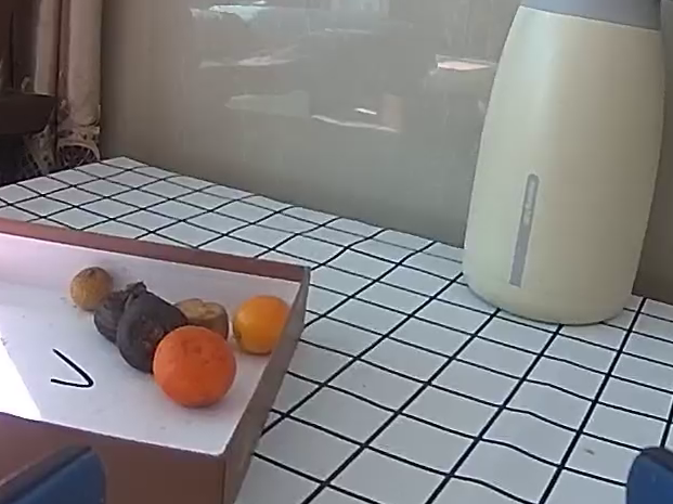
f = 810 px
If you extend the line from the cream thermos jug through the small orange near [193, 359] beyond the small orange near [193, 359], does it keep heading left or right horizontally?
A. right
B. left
B. left
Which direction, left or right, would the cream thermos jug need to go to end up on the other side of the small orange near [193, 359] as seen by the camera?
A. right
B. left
B. left
